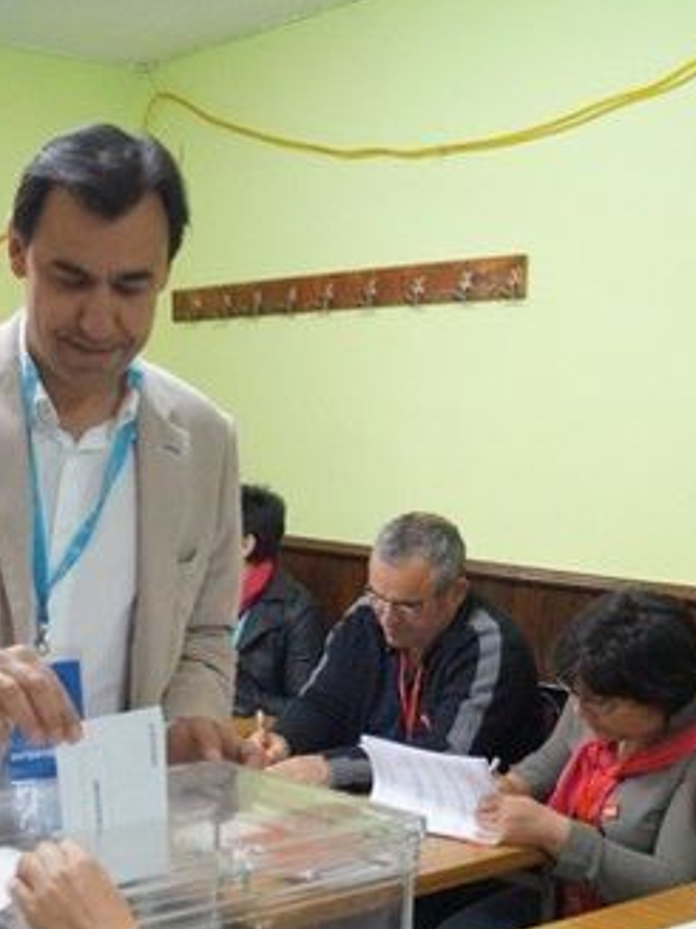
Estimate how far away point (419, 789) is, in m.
2.662
